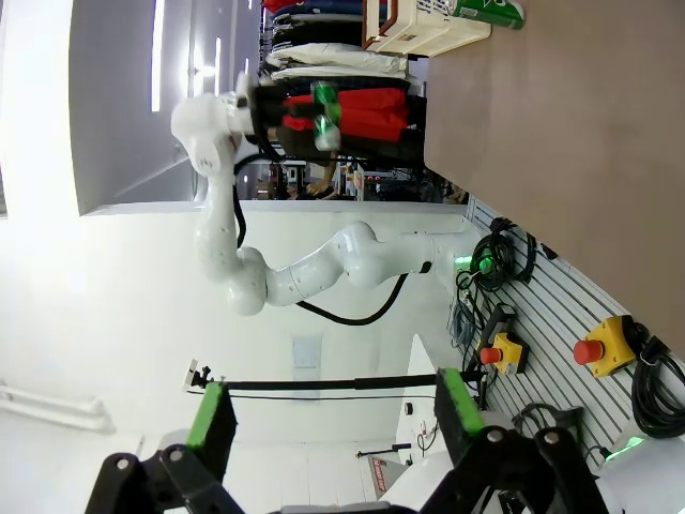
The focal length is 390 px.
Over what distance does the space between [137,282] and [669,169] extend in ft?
7.227

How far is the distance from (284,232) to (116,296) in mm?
1064

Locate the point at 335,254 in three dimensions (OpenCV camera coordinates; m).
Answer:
(-0.020, -0.029, 1.001)

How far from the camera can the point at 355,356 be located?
218.1cm

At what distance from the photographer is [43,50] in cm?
141.0

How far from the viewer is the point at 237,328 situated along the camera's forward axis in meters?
2.051

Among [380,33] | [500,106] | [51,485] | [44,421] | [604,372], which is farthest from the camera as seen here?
[44,421]

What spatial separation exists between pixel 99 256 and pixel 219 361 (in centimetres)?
92.9

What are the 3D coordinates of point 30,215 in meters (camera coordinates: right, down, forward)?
(-1.844, -0.293, 1.720)

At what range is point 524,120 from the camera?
573 mm

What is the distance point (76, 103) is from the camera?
1643 mm

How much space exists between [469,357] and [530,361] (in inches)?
12.23

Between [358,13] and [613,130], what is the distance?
1.871 meters

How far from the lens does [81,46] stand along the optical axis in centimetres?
156.4

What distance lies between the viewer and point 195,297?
6.447 feet

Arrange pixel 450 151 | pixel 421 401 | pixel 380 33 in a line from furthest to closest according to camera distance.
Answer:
pixel 421 401
pixel 450 151
pixel 380 33

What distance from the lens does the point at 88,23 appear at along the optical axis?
156.0 centimetres

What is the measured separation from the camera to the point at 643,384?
16.48 inches

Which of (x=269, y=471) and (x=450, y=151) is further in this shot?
(x=269, y=471)

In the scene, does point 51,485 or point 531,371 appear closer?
point 531,371

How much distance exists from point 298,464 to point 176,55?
3690mm

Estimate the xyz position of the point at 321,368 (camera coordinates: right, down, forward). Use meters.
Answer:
(-0.126, 0.604, 2.191)

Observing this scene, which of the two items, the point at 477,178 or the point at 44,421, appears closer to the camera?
the point at 477,178
